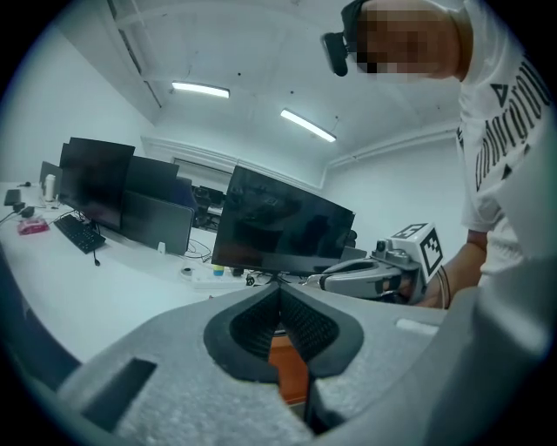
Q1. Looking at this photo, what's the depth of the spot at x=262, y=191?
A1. 0.46 meters.

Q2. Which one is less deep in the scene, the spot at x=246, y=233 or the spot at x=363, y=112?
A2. The spot at x=246, y=233.

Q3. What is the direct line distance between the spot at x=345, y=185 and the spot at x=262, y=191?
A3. 3.43 meters.

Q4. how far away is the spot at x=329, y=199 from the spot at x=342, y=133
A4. 1.80 meters.

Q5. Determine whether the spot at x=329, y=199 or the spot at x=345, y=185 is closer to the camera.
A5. The spot at x=345, y=185.

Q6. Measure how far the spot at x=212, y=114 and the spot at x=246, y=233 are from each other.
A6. 4.08 meters.

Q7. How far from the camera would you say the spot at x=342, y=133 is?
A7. 2.65 meters.

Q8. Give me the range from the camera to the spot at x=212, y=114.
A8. 2.75 meters.

